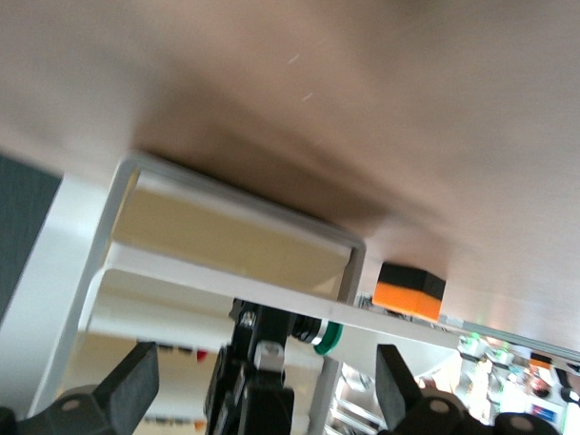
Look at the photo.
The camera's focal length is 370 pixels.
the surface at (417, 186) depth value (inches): 9.1
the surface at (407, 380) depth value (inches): 4.7
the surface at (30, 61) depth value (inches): 8.8
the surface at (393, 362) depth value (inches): 5.1
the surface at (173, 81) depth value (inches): 7.6
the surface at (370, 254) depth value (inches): 21.0
